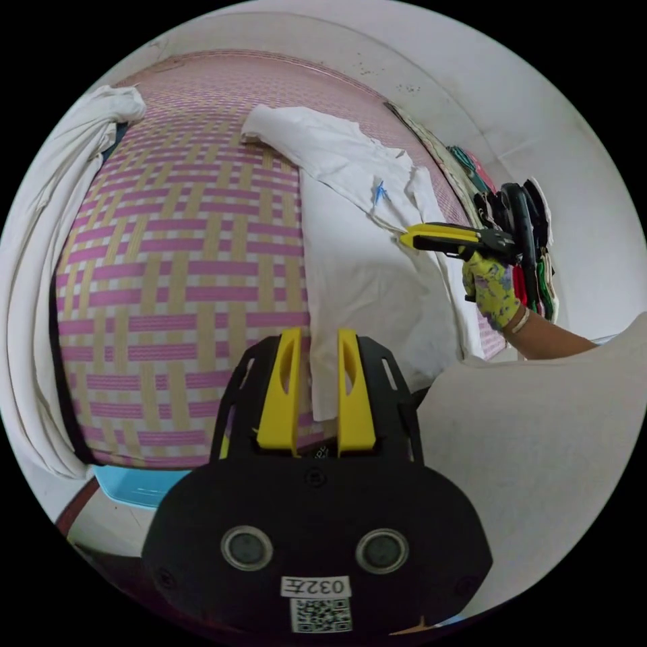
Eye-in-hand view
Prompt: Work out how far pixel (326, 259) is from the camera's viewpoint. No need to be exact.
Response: 0.20 metres

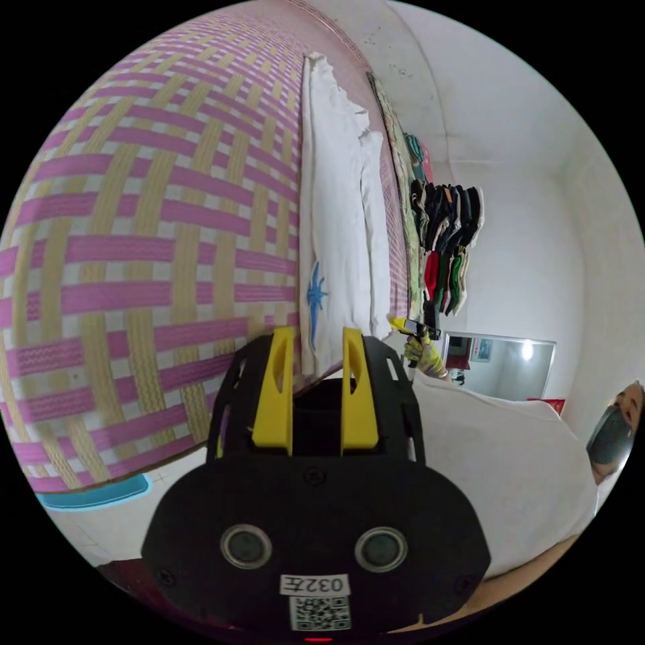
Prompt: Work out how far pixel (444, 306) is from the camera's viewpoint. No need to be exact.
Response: 0.87 metres

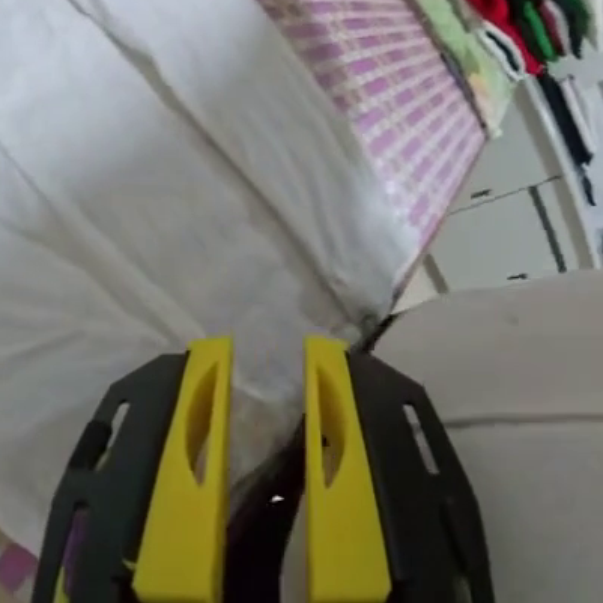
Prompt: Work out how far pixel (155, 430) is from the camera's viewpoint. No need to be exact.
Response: 0.08 metres

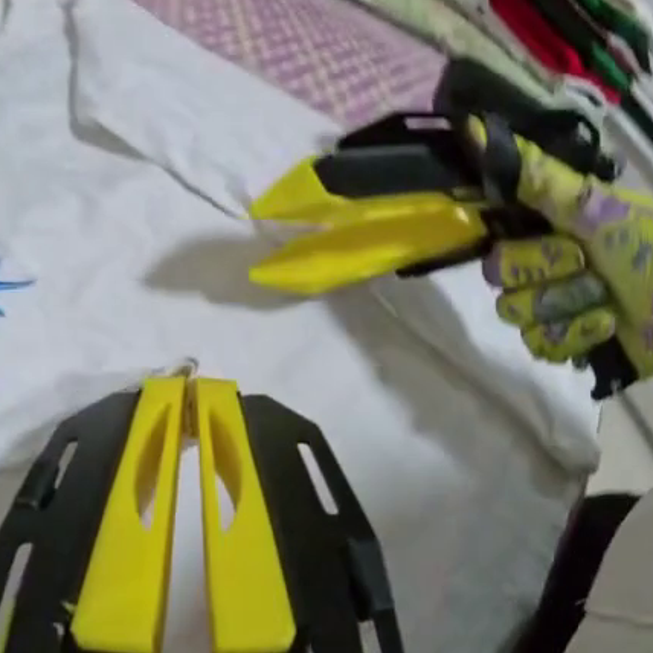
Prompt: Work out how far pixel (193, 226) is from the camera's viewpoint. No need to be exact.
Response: 0.22 metres

